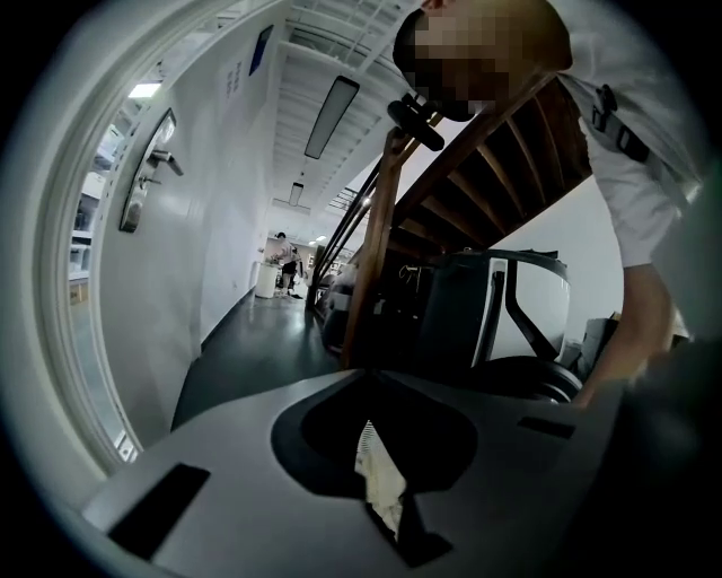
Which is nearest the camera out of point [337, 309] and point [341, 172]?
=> point [337, 309]
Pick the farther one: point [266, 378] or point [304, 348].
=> point [304, 348]
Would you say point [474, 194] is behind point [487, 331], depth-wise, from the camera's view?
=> Yes
